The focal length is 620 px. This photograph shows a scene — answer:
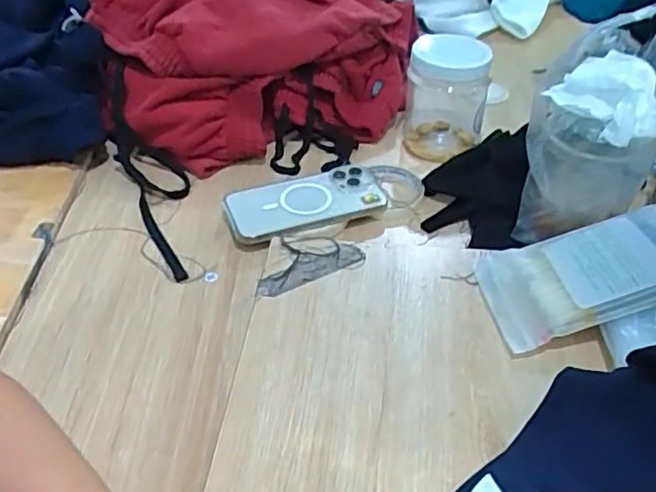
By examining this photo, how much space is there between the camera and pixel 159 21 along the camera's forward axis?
0.715 m

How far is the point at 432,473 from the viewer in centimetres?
40.3

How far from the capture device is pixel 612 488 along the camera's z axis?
35.1 cm

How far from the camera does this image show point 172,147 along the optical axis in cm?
72.0

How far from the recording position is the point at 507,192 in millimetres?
656

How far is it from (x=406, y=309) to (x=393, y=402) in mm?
93

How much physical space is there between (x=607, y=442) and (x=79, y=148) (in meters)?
0.611

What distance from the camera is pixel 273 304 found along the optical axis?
0.524 metres

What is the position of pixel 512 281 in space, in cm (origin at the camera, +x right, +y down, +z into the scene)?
(15.6, 3.0, 51.1)

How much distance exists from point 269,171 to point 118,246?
0.192 m

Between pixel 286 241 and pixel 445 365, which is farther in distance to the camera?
pixel 286 241

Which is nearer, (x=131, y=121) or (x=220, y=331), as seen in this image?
(x=220, y=331)

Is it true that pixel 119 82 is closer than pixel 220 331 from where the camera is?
No

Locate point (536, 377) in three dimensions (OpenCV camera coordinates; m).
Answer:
(0.160, 0.100, 0.461)

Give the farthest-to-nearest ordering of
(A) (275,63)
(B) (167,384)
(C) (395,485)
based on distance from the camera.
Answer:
1. (A) (275,63)
2. (B) (167,384)
3. (C) (395,485)

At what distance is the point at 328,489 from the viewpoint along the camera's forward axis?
396 millimetres

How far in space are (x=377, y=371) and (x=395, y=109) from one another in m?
0.414

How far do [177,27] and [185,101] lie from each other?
0.077 meters

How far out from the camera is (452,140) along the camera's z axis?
30.20 inches

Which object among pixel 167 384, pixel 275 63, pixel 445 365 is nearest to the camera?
pixel 445 365

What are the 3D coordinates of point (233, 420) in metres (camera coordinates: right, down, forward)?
(-0.066, 0.123, 0.440)

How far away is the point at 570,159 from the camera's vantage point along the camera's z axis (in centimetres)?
54.7

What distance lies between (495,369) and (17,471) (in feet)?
1.063
